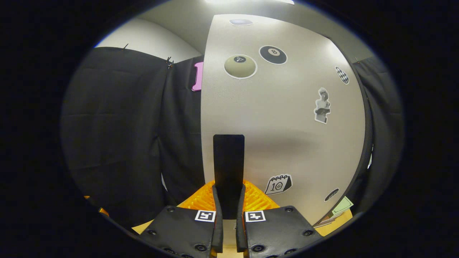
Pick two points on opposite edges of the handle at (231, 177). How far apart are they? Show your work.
Physical span ≈ 3.1 cm
Opposite edges: (214, 177), (243, 177)
Span in pixels = 243 - 214 = 29 px
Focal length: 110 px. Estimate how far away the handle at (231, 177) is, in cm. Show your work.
Depth = focal length · physical span / span in pixels = 110 · 3.1 / 29 = 11.8 cm
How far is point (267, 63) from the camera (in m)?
0.142
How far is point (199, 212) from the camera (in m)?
0.060
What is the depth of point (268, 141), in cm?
15.0
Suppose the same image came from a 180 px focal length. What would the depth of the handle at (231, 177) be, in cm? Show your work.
Depth = focal length · physical span / span in pixels = 180 · 3.1 / 29 = 19.2 cm
